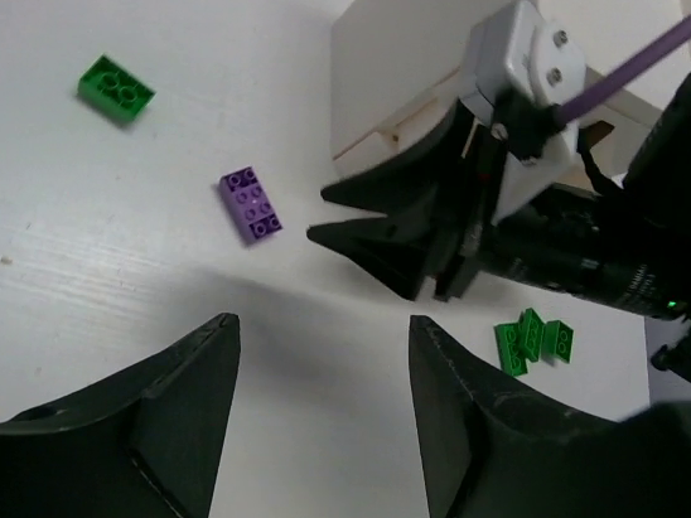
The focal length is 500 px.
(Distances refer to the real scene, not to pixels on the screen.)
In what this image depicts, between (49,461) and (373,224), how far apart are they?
23.4cm

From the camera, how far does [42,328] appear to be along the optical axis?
0.346 metres

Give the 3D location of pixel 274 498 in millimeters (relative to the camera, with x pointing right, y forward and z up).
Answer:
(-60, 408, -201)

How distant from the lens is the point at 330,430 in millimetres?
451

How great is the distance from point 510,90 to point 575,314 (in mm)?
598

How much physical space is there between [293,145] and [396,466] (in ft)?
1.095

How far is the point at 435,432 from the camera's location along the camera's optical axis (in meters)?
0.105

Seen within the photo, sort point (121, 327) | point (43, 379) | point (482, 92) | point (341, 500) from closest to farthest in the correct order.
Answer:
point (482, 92) < point (43, 379) < point (121, 327) < point (341, 500)

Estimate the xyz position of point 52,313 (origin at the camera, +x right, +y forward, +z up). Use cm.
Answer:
(-21.1, 35.1, -3.9)

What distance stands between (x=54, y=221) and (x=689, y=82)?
0.395 meters

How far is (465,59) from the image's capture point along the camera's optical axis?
20.1 cm

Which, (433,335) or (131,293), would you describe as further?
(131,293)

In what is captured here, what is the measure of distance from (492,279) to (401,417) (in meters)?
0.219

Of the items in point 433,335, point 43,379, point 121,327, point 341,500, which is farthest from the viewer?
point 341,500

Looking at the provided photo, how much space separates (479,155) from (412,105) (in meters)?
0.200

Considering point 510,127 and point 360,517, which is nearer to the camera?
point 510,127

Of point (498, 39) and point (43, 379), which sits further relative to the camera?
point (43, 379)

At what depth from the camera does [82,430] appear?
61 millimetres

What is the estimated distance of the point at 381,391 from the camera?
0.489 m

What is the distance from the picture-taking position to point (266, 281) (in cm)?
44.9

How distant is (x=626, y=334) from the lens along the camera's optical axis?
2.478 feet

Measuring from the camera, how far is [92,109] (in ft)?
1.303

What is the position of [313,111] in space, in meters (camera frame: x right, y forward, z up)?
(-0.034, 0.521, 0.154)
